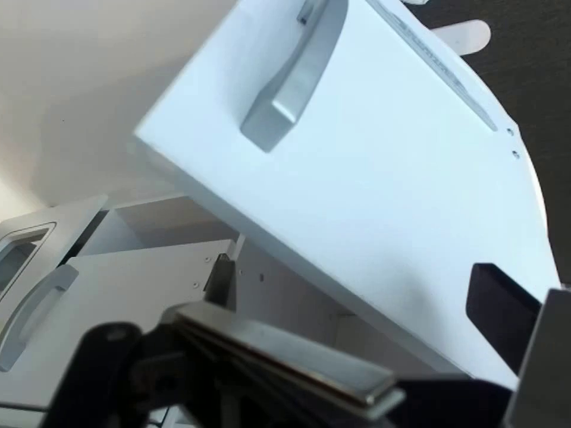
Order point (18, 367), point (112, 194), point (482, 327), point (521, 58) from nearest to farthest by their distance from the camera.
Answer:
1. point (482, 327)
2. point (18, 367)
3. point (112, 194)
4. point (521, 58)

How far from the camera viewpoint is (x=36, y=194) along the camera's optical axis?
750mm

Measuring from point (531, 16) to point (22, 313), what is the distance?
1.25 metres

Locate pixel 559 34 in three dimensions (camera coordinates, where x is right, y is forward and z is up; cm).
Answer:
(68.5, 111.7, 45.0)

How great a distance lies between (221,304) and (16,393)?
36.1 centimetres

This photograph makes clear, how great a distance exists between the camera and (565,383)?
88 millimetres

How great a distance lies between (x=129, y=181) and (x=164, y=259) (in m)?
0.27

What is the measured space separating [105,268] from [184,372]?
0.41 meters

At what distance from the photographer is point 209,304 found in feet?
0.41

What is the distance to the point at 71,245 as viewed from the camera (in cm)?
54.4

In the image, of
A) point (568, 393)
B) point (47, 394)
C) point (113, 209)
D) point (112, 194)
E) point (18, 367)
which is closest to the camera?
point (568, 393)

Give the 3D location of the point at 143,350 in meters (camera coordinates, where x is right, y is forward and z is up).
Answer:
(-0.037, 0.111, -0.035)

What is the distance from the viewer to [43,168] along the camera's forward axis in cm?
69.8

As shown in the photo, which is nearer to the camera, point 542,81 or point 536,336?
point 536,336

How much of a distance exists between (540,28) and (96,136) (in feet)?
3.59

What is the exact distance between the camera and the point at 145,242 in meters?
0.65

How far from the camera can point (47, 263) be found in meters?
0.52

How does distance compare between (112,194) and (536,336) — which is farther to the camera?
(112,194)

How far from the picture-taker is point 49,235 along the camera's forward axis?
0.58m

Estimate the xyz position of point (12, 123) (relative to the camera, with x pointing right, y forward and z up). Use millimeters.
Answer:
(-411, 644, 135)

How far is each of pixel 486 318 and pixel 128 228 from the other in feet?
1.86

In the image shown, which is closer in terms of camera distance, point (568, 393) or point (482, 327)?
point (568, 393)

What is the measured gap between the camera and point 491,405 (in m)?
0.09
